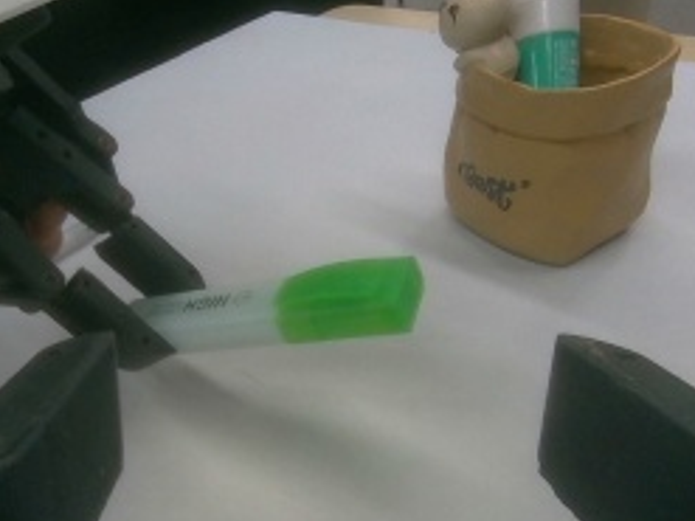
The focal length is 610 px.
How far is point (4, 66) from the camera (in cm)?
19.9
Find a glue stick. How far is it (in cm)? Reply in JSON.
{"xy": [541, 29], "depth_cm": 23.4}
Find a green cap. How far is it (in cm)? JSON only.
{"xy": [353, 299], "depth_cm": 17.0}
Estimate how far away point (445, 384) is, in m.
0.224
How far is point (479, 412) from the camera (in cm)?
21.2
